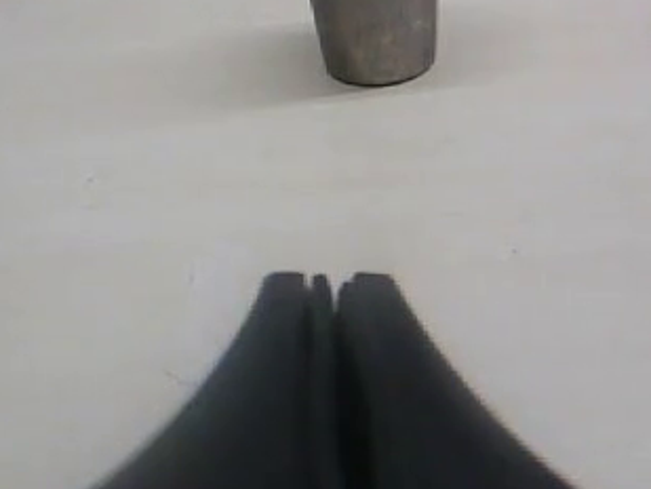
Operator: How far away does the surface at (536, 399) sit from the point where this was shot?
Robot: Roughly 0.359m from the viewpoint.
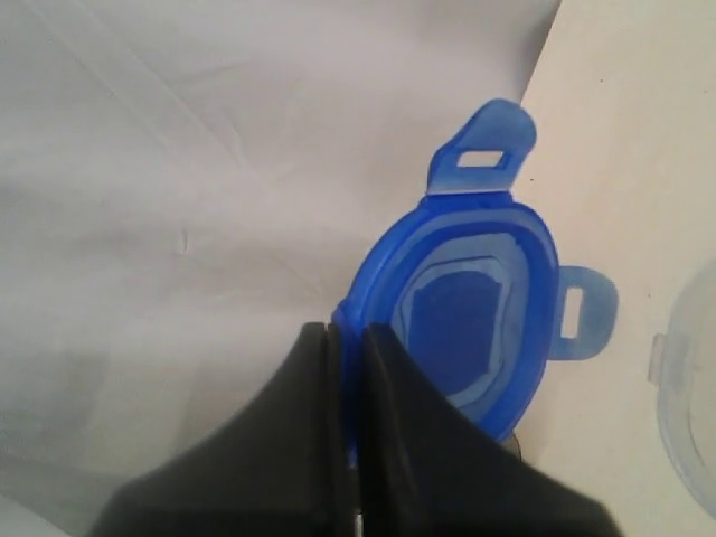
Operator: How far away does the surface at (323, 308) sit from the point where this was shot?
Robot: Roughly 0.500m from the viewpoint.
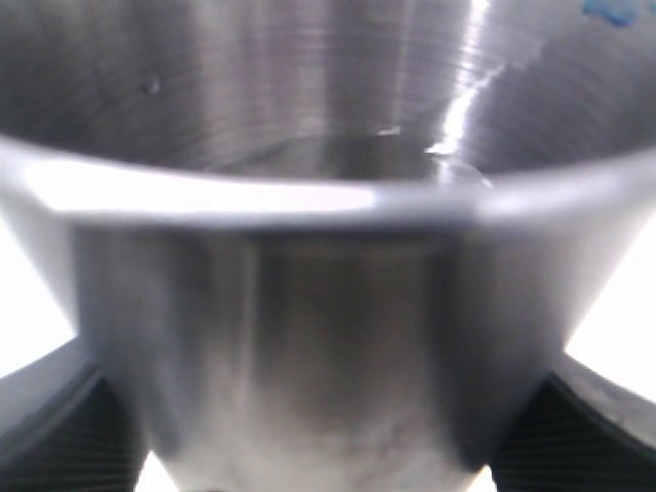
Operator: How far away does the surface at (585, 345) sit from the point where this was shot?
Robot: Roughly 0.298m from the viewpoint.
